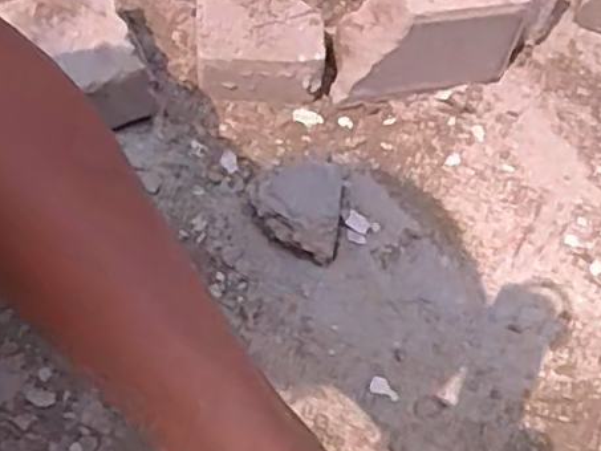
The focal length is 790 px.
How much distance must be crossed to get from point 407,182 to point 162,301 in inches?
16.72

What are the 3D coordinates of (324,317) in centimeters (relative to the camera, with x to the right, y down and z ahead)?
(1.8, 7.0, 59.5)

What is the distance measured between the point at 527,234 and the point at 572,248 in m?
0.04

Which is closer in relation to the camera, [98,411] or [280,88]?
[98,411]

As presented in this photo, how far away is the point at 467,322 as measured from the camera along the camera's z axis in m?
0.61

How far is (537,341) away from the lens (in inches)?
23.72

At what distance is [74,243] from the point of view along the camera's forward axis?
273 mm

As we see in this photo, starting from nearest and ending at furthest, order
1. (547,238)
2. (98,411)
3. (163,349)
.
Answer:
(163,349) → (98,411) → (547,238)

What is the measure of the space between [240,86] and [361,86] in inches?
4.04

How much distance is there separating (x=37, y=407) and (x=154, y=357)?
33.0cm

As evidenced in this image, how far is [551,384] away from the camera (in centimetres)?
58.7

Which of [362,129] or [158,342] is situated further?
[362,129]

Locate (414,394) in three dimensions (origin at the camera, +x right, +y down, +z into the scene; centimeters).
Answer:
(8.3, 12.3, 57.1)

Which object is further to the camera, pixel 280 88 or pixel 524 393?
pixel 280 88

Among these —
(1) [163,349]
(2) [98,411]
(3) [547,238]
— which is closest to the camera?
(1) [163,349]

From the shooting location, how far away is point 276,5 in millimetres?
667

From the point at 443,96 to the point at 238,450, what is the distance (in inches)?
19.53

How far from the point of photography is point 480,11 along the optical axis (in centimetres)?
63.2

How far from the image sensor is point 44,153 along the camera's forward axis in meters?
0.28

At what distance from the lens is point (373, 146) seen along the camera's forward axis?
2.215ft

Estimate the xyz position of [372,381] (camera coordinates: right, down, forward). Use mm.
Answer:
(52, 114, 573)

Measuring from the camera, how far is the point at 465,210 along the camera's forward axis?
662 mm
